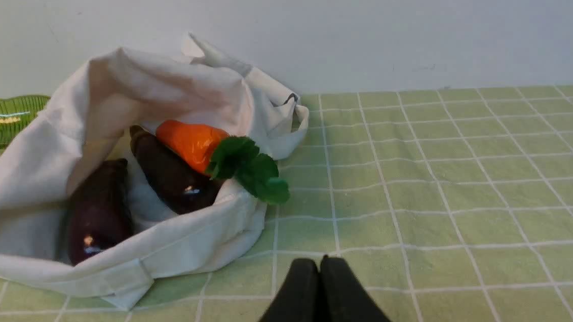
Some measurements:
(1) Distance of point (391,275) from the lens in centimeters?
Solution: about 32.4 cm
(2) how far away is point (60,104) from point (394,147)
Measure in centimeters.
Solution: about 30.3 cm
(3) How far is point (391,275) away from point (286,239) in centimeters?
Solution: about 8.6 cm
